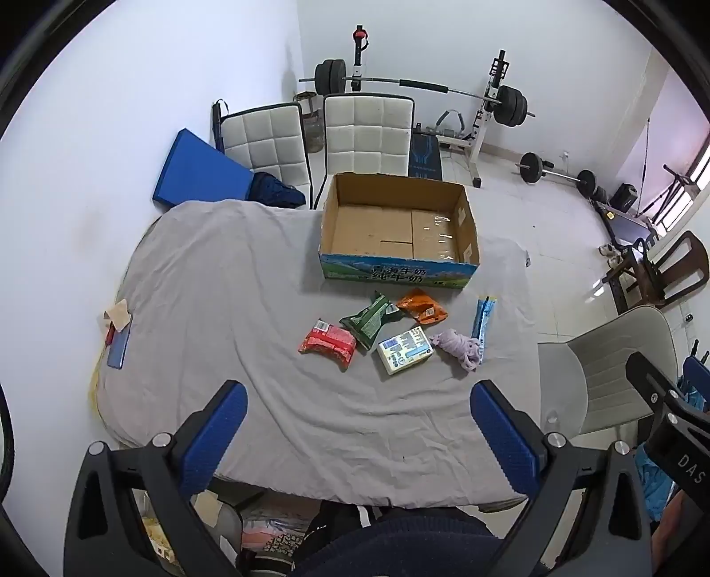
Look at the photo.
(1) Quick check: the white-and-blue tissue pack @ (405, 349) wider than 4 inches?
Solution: No
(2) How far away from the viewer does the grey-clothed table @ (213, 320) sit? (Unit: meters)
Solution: Depth: 0.470 meters.
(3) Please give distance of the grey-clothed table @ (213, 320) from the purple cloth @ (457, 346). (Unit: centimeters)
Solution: Around 45.0 centimeters, point to point.
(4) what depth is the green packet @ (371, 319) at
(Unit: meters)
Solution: Approximately 0.466 meters.
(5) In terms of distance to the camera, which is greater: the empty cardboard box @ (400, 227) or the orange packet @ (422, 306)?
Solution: The empty cardboard box is deeper.
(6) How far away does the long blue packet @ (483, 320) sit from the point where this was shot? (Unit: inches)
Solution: Close to 18.5 inches.
